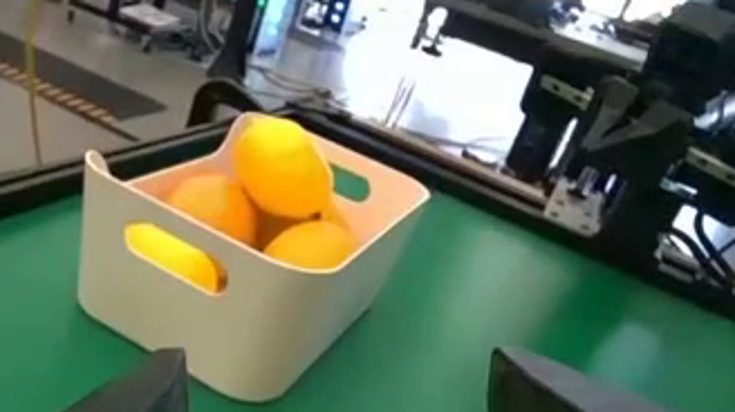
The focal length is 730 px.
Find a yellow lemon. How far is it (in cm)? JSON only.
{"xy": [153, 242], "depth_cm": 34.0}
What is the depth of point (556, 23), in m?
1.29
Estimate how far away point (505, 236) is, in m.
0.67
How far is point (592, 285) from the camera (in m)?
0.63
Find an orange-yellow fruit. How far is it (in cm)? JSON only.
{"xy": [207, 198], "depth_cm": 41.2}
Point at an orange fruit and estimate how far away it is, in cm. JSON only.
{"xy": [312, 245], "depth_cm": 40.1}
